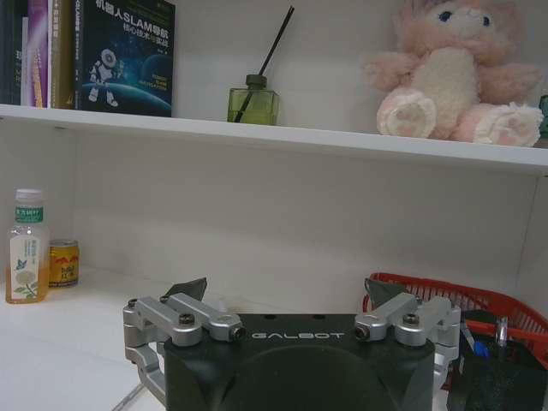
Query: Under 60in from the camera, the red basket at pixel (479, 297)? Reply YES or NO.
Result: YES.
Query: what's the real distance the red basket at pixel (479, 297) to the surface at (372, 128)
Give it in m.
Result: Roughly 0.365m.
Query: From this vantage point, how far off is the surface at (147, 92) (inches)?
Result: Roughly 26.2in.
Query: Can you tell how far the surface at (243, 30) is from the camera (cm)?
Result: Roughly 67.3cm.
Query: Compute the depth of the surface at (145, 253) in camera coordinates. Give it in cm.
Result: Roughly 78.4cm.
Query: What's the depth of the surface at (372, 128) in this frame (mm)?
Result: Roughly 629mm.
